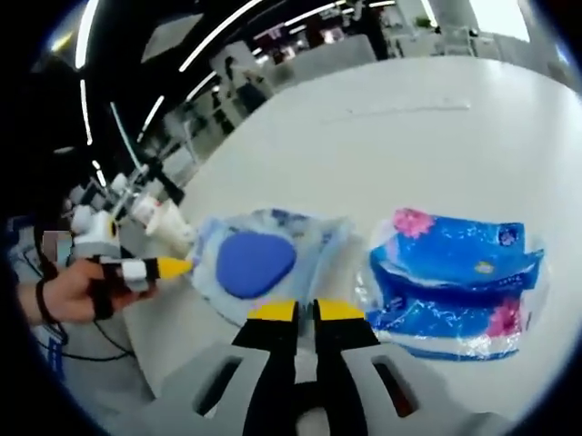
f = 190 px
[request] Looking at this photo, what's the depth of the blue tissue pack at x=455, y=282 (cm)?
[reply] 8.1 centimetres.
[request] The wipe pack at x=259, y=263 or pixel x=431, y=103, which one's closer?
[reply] The wipe pack at x=259, y=263.
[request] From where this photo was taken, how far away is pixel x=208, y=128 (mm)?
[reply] 3771 millimetres.
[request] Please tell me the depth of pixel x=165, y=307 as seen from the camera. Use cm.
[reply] 22.8 centimetres.
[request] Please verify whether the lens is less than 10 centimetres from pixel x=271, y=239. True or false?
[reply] False.
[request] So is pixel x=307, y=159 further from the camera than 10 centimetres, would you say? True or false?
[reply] True.
